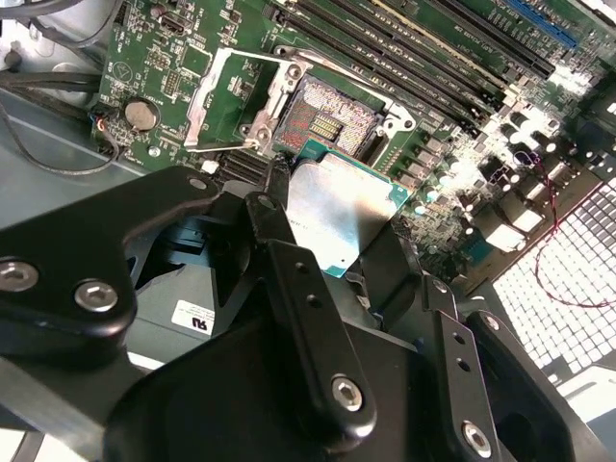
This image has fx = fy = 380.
How much more remote from the camera is pixel [568, 385] than pixel [217, 398]? Tell me briefly.
Answer:
By about 5.5 in.
What's the distance to pixel [156, 23] from the camera position? Tell me briefly.
Answer:
8.8 in or so.
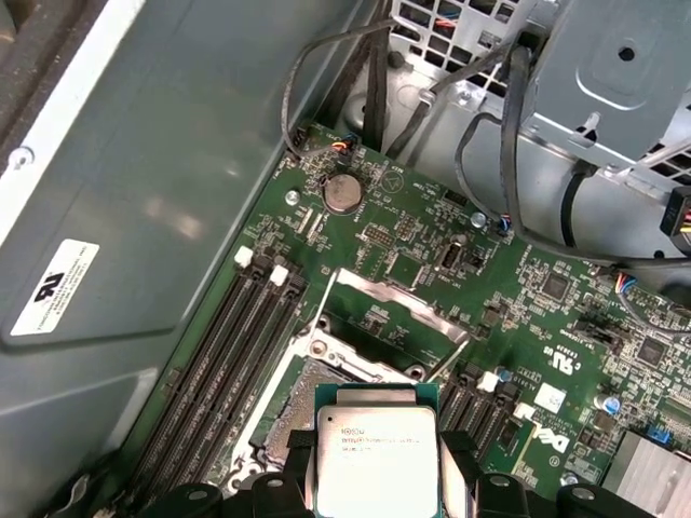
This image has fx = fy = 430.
How much more remote from the camera is the green board at [432, 259] than the chip at [376, 453]? Tell me briefly.
Answer:
By about 3.4 in.
What's the distance to the socket at [297, 405] from the camera position? Tell me briefly.
Answer:
8.7 in or so.
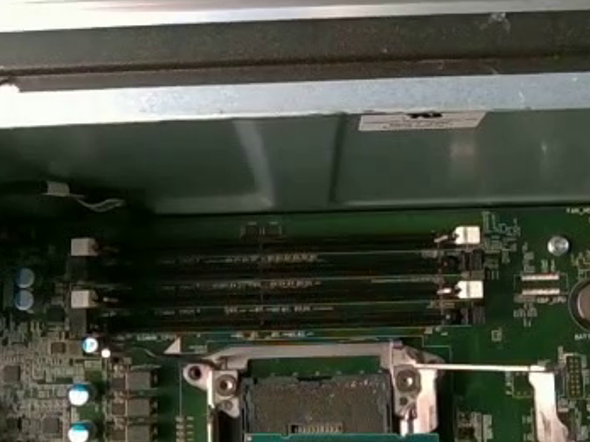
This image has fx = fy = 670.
How much more remote from the camera is pixel [509, 354] than pixel [19, 88]? Tell me briefly.
Answer:
By about 5.3 in.
What's the distance to the green board at [9, 397] from the camera position? Tell me briefly.
Answer:
10.5 in or so.
